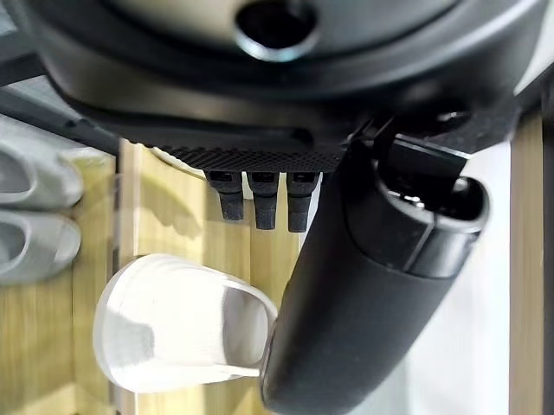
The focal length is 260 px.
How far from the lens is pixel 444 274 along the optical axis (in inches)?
2.12

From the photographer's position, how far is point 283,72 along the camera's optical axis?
0.044 m

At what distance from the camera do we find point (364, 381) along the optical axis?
7.5 centimetres

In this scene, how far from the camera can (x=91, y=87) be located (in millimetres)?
47

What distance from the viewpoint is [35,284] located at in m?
0.411

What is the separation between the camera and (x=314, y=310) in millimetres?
66

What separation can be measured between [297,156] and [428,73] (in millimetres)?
35

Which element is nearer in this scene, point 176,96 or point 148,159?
point 176,96

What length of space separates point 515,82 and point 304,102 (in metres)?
0.037

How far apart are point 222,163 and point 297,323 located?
0.053 metres

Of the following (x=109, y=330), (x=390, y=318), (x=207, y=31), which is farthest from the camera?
(x=109, y=330)

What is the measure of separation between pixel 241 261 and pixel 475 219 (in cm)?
31.2

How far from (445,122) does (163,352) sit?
0.685 feet

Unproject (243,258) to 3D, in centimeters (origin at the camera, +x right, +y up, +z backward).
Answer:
(-6.1, -5.4, -35.1)

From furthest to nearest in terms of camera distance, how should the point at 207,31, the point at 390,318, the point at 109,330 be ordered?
the point at 109,330, the point at 390,318, the point at 207,31

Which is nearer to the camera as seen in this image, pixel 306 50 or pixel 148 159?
pixel 306 50

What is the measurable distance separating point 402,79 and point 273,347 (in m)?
0.083

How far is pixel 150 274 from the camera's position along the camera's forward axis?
6.93 inches

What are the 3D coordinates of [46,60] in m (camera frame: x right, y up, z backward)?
(-0.044, 0.028, -0.046)

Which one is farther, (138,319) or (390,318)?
(138,319)

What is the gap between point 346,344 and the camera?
0.218 ft

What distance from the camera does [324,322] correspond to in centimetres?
6.5

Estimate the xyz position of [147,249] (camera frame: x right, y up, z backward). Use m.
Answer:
(-0.102, -0.022, -0.189)
